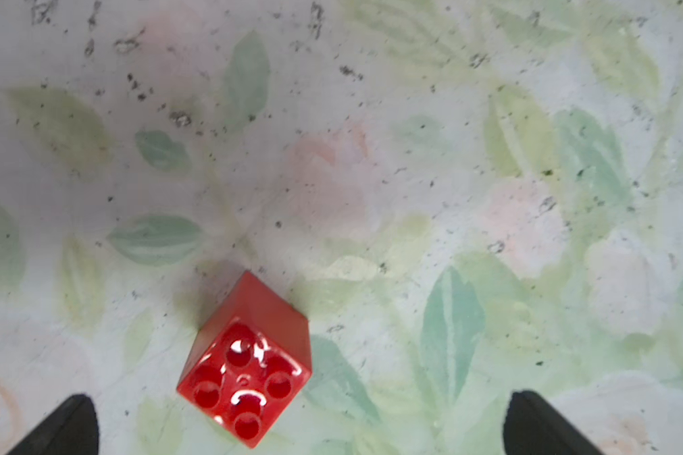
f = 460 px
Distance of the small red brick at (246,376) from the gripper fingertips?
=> approx. 5.6 centimeters
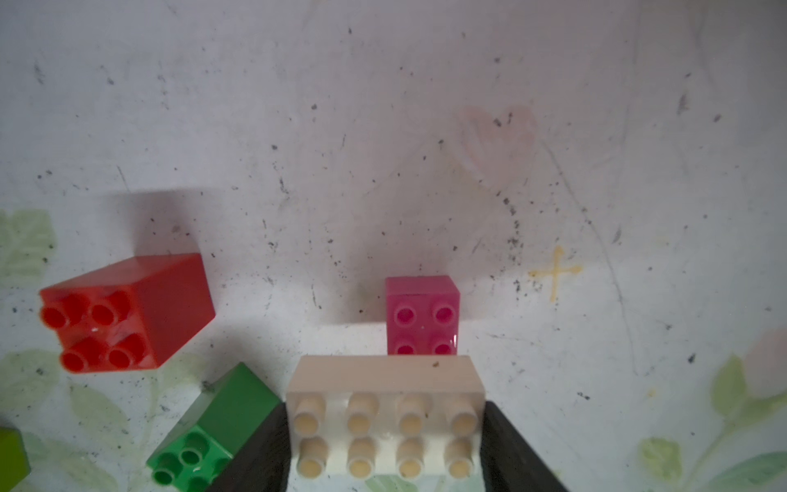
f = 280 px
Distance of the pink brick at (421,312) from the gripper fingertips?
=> approx. 3.8 centimeters
